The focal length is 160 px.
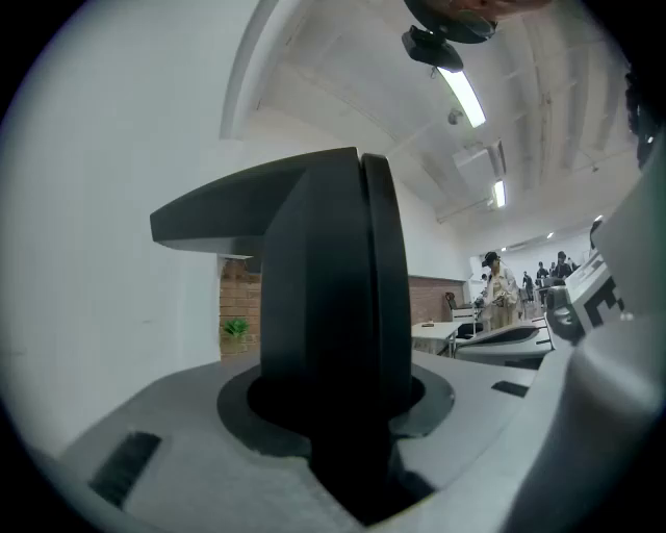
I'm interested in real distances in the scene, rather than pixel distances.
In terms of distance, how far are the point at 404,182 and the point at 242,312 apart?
3.19 meters

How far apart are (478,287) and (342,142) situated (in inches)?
222.68

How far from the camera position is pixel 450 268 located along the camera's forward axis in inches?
123.55

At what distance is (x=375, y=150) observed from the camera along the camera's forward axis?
2.00 meters

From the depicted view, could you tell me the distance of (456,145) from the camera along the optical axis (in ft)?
5.73

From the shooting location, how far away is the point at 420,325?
73.90 inches

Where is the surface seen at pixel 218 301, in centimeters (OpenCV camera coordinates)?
(-71.8, 23.0, 83.5)

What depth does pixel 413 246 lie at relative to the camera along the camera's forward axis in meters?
2.19

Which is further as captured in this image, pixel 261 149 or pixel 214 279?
pixel 261 149

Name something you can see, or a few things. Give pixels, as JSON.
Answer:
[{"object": "handset", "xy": [333, 303]}]

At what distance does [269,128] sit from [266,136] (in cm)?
15.1

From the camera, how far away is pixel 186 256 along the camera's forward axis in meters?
0.63

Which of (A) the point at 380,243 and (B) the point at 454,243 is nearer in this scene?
(A) the point at 380,243

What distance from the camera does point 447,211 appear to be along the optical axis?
3.25 meters

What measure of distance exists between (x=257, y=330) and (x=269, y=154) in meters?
1.38

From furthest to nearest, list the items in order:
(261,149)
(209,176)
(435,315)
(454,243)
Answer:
(454,243)
(435,315)
(261,149)
(209,176)

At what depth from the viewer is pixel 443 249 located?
10.242 ft

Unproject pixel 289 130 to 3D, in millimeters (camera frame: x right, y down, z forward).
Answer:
(-459, -1409, 1322)
